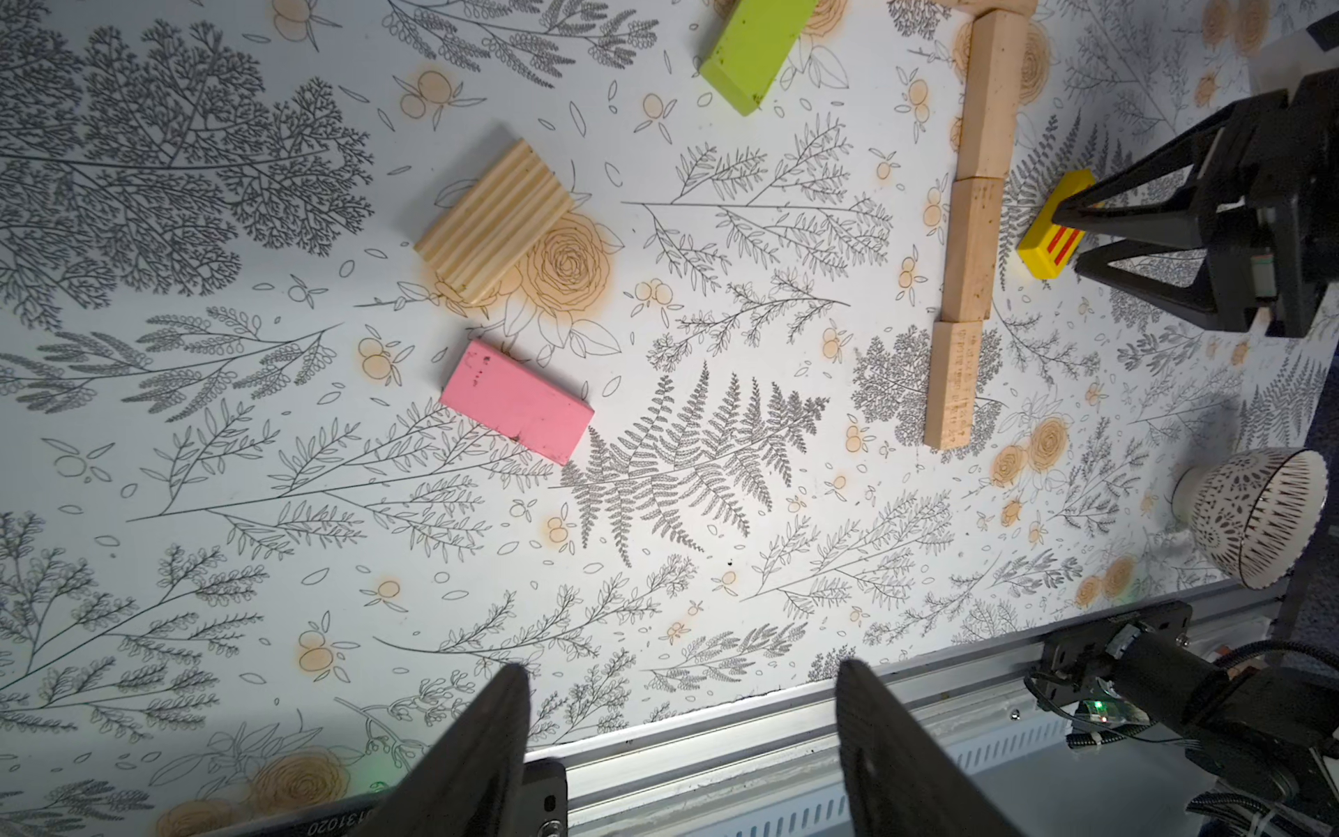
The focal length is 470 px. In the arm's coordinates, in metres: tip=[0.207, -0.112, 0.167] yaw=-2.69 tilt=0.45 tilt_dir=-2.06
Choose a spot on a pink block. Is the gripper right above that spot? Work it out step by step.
Pink block: at (495, 390)
Spot straight below the gripper: (566, 460)
Offset right in the image ≈ -0.030 m
Offset up in the image ≈ 0.038 m
Image right, in the arm's axes = (cos(yaw), sin(yaw)) = (cos(-2.69), sin(-2.69)) = (-0.900, -0.436)
Image up, in the arm's axes = (-sin(yaw), cos(yaw)) = (0.436, -0.900)
Move = offset right × image right + offset up × image up = -0.030 × (-0.900, -0.436) + 0.038 × (0.436, -0.900) = (0.044, -0.021) m
Goal = tip + move = (0.207, -0.112) + (0.044, -0.021) = (0.251, -0.133) m
Distance to move = √(0.044² + (-0.021)²) = 0.049 m
Lined up (within 0.02 m)? 0.049 ≥ 0.02, so no
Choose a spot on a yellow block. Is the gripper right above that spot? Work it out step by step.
Yellow block: at (1048, 245)
Spot straight below the gripper: (566, 460)
Offset right in the image ≈ 0.296 m
Offset up in the image ≈ 0.104 m
Image right, in the arm's axes = (cos(yaw), sin(yaw)) = (cos(-2.69), sin(-2.69)) = (-0.900, -0.436)
Image up, in the arm's axes = (-sin(yaw), cos(yaw)) = (0.436, -0.900)
Move = offset right × image right + offset up × image up = 0.296 × (-0.900, -0.436) + 0.104 × (0.436, -0.900) = (-0.221, -0.223) m
Goal = tip + move = (0.207, -0.112) + (-0.221, -0.223) = (-0.014, -0.335) m
Distance to move = √((-0.221)² + (-0.223)²) = 0.314 m
Lined up (within 0.02 m)? 0.314 ≥ 0.02, so no
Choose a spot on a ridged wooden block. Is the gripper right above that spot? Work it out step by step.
Ridged wooden block: at (518, 201)
Spot straight below the gripper: (566, 460)
Offset right in the image ≈ -0.016 m
Offset up in the image ≈ 0.110 m
Image right, in the arm's axes = (cos(yaw), sin(yaw)) = (cos(-2.69), sin(-2.69)) = (-0.900, -0.436)
Image up, in the arm's axes = (-sin(yaw), cos(yaw)) = (0.436, -0.900)
Move = offset right × image right + offset up × image up = -0.016 × (-0.900, -0.436) + 0.110 × (0.436, -0.900) = (0.062, -0.092) m
Goal = tip + move = (0.207, -0.112) + (0.062, -0.092) = (0.269, -0.204) m
Distance to move = √(0.062² + (-0.092)²) = 0.111 m
Lined up (within 0.02 m)? 0.111 ≥ 0.02, so no
